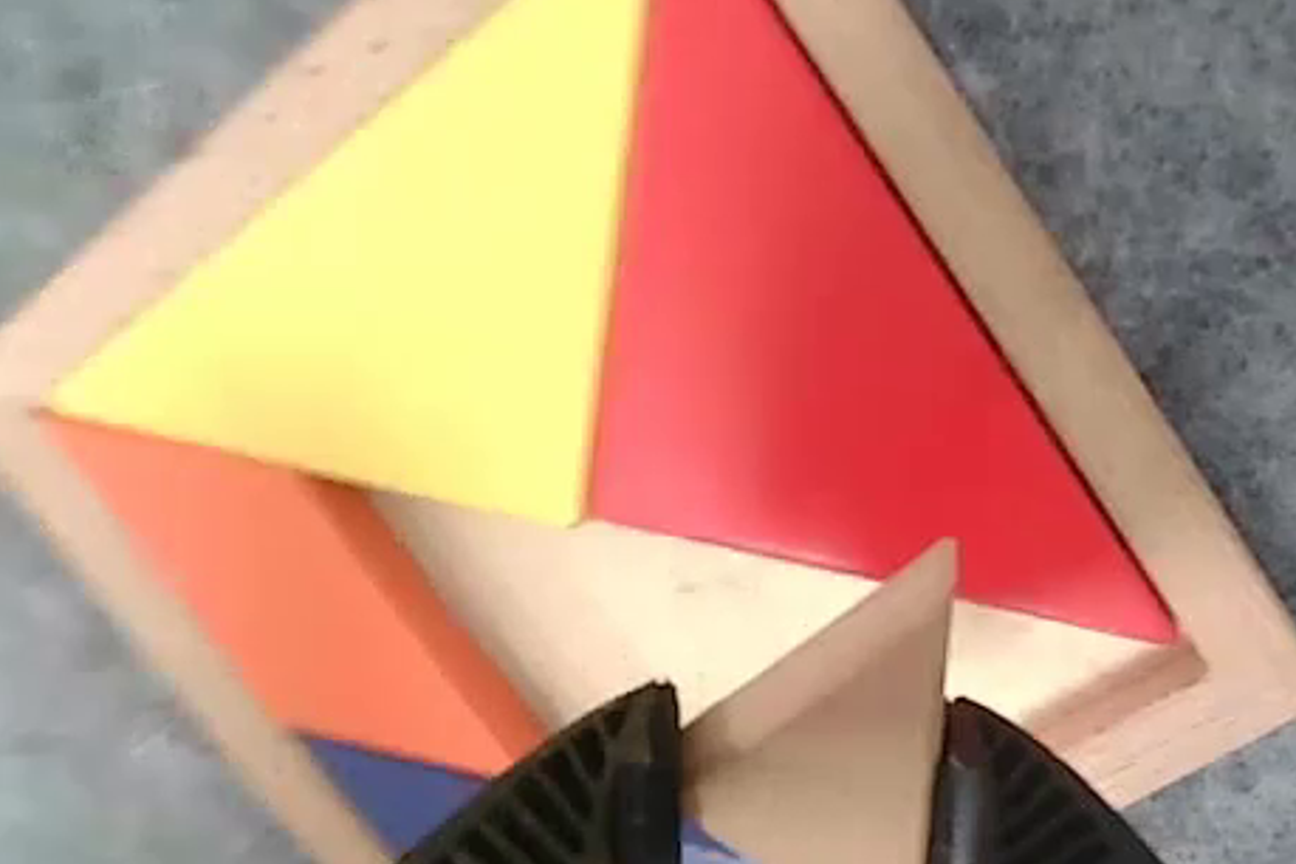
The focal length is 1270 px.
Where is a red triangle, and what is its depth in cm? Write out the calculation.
Location: (811, 402)
Edges: (593, 466), (930, 248)
Span in pixels = sqrt((930 - 593)^2 + (466 - 248)^2) = 401 px
Real span ≈ 4.5 cm
Distance = focal length * real span / span in pixels = 1270 * 4.5 / 401 = 14.3 cm
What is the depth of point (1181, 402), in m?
0.14
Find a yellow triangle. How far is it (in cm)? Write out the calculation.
Location: (396, 331)
Edges: (347, 140), (592, 425)
Span in pixels = sqrt((592 - 347)^2 + (425 - 140)^2) = 376 px
Real span ≈ 4.1 cm
Distance = focal length * real span / span in pixels = 1270 * 4.1 / 376 = 13.8 cm
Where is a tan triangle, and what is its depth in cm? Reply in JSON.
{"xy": [811, 763], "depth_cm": 11.1}
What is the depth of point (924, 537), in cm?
14.2
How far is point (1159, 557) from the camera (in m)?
0.14
